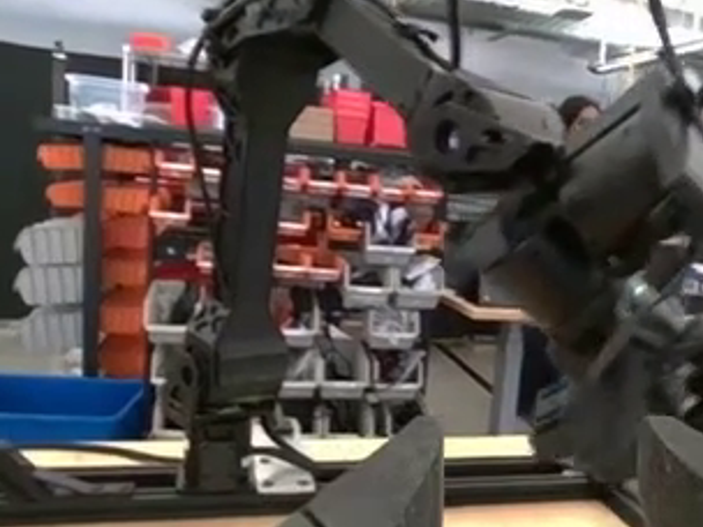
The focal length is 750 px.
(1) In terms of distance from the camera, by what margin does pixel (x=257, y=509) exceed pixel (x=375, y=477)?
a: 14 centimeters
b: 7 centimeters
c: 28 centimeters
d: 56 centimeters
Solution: d
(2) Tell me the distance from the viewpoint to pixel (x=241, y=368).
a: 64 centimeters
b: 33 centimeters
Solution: a
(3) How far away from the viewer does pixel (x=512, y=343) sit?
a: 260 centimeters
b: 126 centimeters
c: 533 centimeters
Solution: a
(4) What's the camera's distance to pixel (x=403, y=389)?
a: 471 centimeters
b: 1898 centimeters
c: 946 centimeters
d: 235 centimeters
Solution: d
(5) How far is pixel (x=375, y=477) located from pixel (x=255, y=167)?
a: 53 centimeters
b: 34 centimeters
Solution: a
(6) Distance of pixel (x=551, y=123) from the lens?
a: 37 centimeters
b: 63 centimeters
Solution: a
